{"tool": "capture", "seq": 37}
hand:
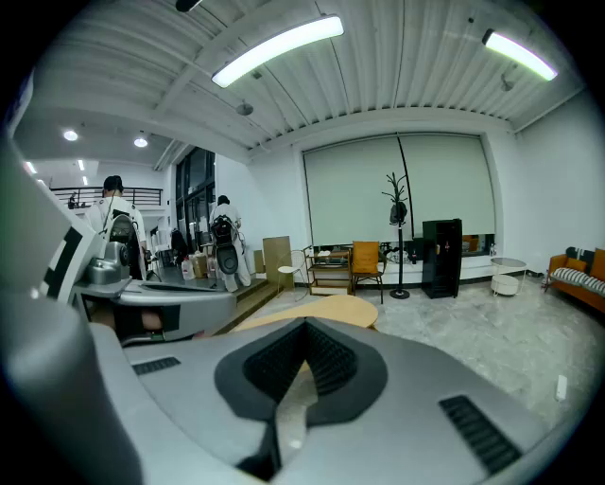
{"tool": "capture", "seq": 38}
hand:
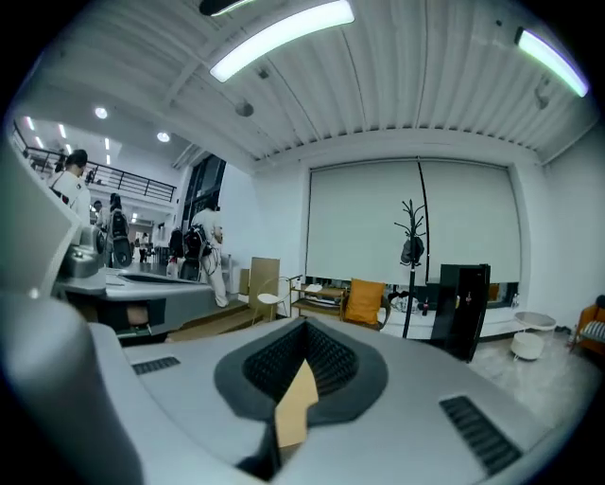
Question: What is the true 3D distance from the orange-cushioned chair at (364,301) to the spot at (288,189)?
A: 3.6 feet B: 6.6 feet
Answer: B

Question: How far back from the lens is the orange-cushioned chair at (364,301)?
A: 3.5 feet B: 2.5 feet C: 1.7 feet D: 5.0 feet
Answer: D

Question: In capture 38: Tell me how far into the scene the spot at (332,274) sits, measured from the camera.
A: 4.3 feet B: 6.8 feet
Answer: B

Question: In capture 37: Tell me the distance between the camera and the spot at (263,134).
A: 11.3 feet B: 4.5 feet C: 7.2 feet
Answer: C

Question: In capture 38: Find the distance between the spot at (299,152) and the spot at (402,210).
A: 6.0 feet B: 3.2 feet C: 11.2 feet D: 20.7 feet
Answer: A

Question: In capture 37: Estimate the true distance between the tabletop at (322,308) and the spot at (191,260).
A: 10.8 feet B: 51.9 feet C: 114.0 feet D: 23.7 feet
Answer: A

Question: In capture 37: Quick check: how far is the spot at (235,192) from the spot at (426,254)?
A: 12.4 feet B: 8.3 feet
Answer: A

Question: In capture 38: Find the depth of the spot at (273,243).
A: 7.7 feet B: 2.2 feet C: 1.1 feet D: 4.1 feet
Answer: A

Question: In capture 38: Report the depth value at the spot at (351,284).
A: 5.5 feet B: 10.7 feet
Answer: A

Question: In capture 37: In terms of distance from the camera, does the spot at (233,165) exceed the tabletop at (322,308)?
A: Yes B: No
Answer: A

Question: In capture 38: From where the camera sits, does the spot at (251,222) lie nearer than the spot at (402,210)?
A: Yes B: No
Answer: B

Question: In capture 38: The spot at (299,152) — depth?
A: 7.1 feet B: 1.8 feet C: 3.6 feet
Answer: A

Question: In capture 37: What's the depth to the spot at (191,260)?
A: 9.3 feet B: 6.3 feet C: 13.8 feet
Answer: A

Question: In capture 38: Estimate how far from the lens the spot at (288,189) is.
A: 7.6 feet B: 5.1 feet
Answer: A

